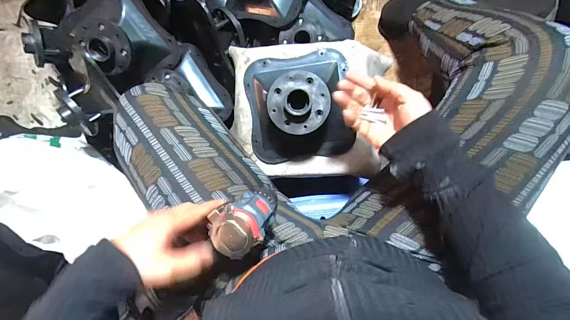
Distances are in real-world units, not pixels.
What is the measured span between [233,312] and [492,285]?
26.4 centimetres

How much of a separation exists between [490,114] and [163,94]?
0.45 metres

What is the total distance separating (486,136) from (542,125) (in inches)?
2.09

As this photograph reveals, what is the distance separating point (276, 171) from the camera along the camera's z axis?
529 mm

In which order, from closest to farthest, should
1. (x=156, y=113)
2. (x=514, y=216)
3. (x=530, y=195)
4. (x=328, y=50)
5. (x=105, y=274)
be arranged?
(x=105, y=274) < (x=514, y=216) < (x=530, y=195) < (x=156, y=113) < (x=328, y=50)

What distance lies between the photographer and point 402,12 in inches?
27.44

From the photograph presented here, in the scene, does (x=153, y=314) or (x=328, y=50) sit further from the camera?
(x=328, y=50)

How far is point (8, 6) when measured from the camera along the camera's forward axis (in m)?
0.87

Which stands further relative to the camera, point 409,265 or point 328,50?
point 328,50

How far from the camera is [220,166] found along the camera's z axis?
43.6cm

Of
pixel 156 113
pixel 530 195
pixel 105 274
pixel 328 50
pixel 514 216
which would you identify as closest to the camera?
pixel 105 274

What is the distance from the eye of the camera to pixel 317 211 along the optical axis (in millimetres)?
536

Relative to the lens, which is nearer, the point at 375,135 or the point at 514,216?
the point at 514,216

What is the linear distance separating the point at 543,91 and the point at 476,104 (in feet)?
0.20

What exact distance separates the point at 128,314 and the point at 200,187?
0.18 meters

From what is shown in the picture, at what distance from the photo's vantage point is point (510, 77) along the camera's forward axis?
1.132 ft

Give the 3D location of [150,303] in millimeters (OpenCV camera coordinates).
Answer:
(-169, 181, 361)

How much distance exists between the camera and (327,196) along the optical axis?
1.864 ft

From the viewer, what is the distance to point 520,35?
0.36 metres

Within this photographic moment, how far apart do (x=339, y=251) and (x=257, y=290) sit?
0.10 m

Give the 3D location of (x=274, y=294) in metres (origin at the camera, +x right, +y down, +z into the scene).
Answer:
(-0.010, 0.128, 0.274)

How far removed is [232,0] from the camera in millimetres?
667

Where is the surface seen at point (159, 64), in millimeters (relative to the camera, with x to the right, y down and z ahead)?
(-262, -201, 603)
